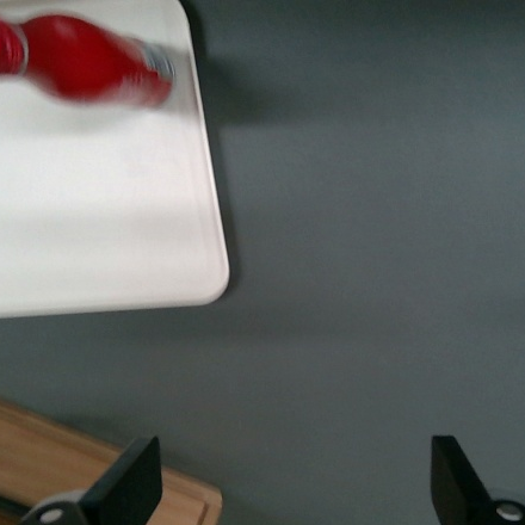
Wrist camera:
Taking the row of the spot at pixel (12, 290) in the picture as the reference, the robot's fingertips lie below it.
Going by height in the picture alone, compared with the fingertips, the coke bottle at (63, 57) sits higher.
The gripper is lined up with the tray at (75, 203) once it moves 8.5 in left and 3.7 in up.
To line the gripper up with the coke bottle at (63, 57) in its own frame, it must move 6.3 in up.
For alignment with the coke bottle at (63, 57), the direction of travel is left.
